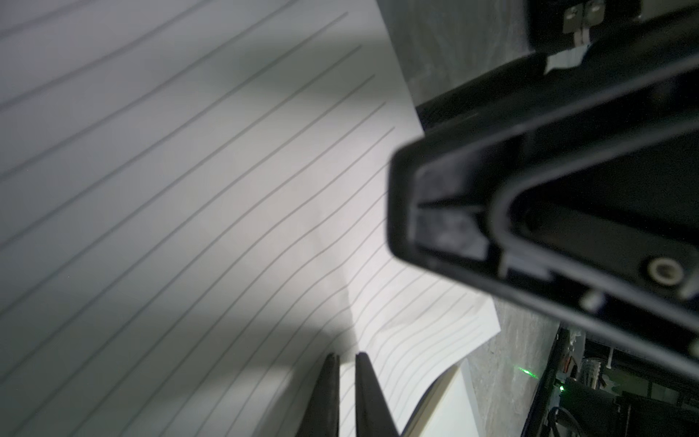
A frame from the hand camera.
I'm aiming for the lined notebook located at (205, 128): left or right from here? Return JSON.
Answer:
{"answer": "left"}
